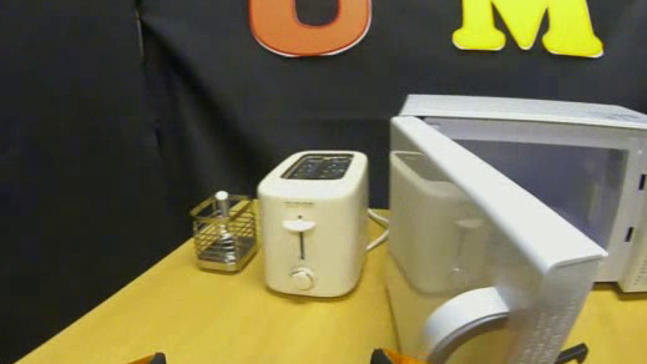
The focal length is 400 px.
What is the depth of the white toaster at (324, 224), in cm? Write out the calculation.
Physical span ≈ 12.5 cm
Endpoints: (261, 224), (367, 224)
Span in the image = 367 − 261 = 106 px
Distance from the camera = focal length × physical span ÷ span in the image = 400 × 12.5 ÷ 106 = 47.2 cm
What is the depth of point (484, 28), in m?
0.660
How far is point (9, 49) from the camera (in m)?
0.594
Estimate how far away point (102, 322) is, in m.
0.429
